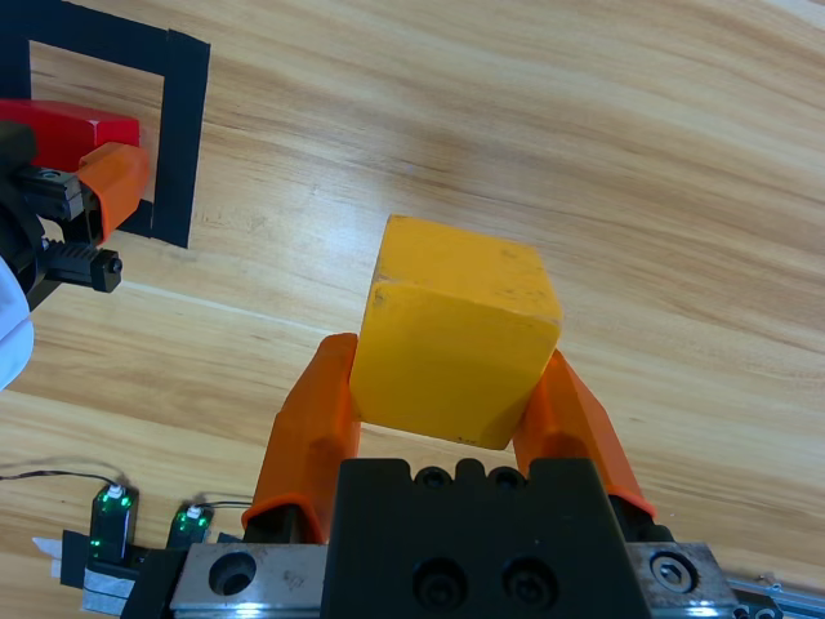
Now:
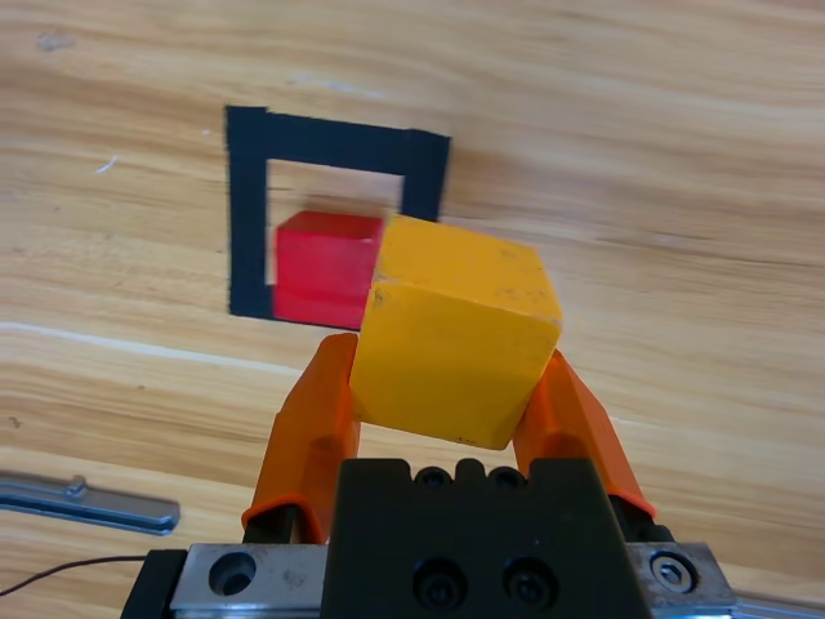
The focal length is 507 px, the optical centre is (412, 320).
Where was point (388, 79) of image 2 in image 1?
out of view
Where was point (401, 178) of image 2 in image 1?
[161, 79]
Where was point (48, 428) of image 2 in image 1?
out of view
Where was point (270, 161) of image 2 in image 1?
[30, 42]
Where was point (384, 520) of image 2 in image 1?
on the gripper
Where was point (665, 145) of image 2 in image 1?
[404, 78]
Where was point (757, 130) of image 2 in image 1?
[481, 76]
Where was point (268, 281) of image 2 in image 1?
hidden
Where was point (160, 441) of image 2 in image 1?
out of view
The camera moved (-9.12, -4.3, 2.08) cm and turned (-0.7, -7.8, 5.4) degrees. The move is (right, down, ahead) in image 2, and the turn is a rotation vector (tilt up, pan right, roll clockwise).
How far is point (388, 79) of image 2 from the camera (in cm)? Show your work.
Match in image 1: out of view, so can't triangulate
Depth ≈ 21.4 cm
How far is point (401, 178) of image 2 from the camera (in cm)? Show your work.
Match in image 1: (161, 79)
Lens distortion: small
With the camera's turn undone = (161, 79) rotated by (0.7, 7.8, -5.4) degrees = (221, 106)
Shift in x = 221 - 401 = -180 px
Pixels from centre = 221 - 412 = -191 px
Depth = (focal length · move right - pixels from centre · move ahead) / shift = (507 · (-9.12) - (-191) · 2.08) / (-180) = (-4623.84 - (-397.28)) / (-180) = -4226.56 / (-180) = 23.5 cm
